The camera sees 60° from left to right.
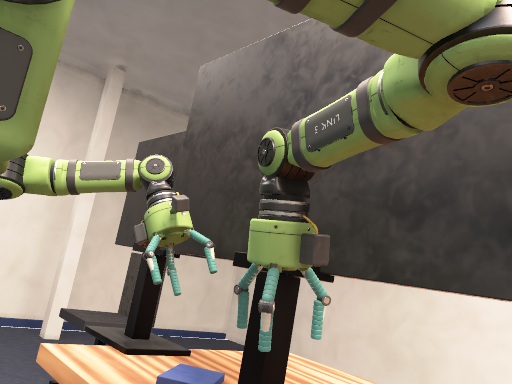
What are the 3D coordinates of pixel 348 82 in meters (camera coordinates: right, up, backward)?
(0.141, 0.167, -0.677)

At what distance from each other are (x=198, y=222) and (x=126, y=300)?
8.915 feet

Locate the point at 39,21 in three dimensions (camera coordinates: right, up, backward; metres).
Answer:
(-0.146, 0.115, -0.300)

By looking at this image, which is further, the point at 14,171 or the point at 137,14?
the point at 137,14

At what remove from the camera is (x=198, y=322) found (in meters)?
6.306

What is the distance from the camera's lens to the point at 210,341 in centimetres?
607.9

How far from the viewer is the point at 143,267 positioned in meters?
1.182

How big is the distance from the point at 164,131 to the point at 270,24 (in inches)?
110.06

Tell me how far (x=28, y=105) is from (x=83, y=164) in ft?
1.884

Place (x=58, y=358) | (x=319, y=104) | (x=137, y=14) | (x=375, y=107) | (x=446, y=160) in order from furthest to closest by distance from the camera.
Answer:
(x=137, y=14) > (x=58, y=358) > (x=319, y=104) > (x=446, y=160) > (x=375, y=107)

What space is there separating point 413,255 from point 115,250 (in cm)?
541.5

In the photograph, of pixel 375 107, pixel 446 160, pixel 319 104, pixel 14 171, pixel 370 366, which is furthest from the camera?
pixel 370 366

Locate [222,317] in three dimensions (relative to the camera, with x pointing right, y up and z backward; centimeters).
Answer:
(-49.8, -186.4, -658.3)

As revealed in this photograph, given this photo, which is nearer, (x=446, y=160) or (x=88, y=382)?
(x=446, y=160)

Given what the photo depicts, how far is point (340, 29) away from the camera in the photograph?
0.970 feet

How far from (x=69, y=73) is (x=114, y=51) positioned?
905 millimetres

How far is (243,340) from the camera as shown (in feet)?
20.630

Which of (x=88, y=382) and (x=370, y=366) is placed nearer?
(x=88, y=382)

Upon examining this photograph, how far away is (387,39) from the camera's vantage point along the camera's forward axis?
0.299 metres

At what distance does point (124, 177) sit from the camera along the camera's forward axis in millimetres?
839

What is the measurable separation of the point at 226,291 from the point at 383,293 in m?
2.598

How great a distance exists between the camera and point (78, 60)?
506.5 cm

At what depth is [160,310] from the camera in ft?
19.425
